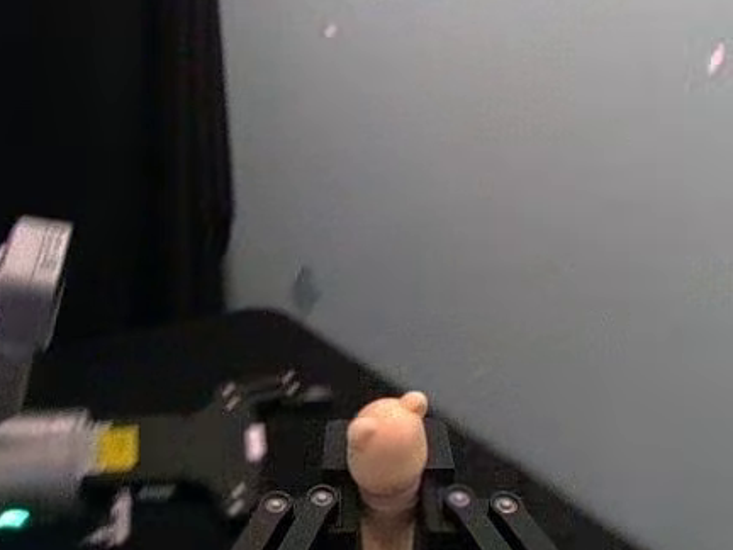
Between the surface at (x=501, y=77) and the surface at (x=716, y=55), the one closer to the camera is the surface at (x=716, y=55).
Measured in 3D, the distance from the surface at (x=716, y=214) to the surface at (x=70, y=443) is 41.4 cm.
The surface at (x=70, y=443) has a depth from the camera of 35.8 cm.
